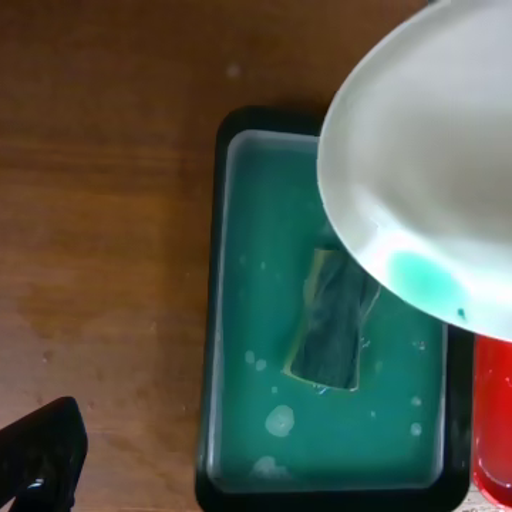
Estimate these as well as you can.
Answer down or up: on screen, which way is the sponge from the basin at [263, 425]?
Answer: up
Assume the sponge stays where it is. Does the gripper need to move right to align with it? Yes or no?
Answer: Yes.
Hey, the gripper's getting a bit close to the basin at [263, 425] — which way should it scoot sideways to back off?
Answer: right
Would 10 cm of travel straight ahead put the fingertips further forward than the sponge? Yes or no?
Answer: No.
